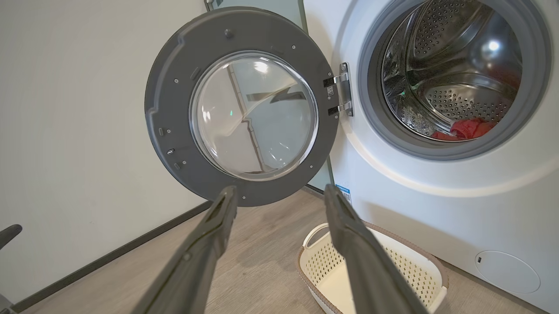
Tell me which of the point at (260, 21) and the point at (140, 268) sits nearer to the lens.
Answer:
The point at (260, 21)
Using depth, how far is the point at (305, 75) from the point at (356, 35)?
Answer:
14.5 cm
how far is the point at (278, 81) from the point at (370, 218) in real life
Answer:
55.3 cm
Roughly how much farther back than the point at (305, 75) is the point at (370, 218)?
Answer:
22.2 cm
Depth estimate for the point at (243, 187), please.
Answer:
56.3 cm
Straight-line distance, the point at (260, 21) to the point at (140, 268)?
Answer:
106.2 cm
